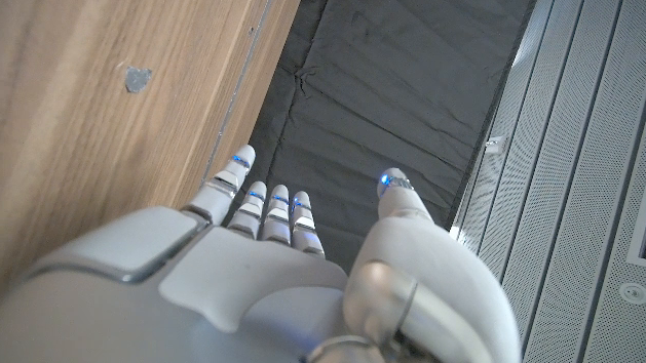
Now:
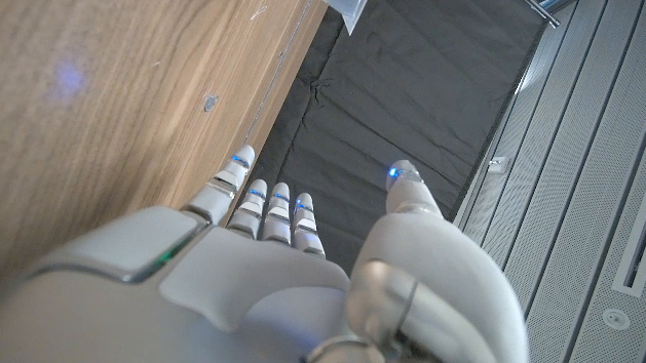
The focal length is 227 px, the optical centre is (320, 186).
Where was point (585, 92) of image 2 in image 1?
[580, 63]
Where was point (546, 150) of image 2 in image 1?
[544, 125]
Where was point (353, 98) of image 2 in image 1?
[342, 86]
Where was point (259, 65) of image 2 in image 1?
[219, 37]
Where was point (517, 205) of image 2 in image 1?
[518, 185]
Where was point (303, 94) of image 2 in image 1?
[287, 86]
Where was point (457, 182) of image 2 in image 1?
[459, 166]
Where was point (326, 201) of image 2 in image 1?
[321, 200]
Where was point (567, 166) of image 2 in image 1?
[567, 140]
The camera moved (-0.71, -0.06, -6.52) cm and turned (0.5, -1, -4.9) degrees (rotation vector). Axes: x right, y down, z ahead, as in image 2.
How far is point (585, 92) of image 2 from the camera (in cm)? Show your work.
In image 1: (580, 63)
Lens distortion: small, but non-square pixels can throw off triangulation
Estimated depth ≈ 144.6 cm
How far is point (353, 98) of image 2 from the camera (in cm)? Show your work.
In image 1: (342, 86)
Lens distortion: small, but non-square pixels can throw off triangulation
Estimated depth ≈ 83.9 cm
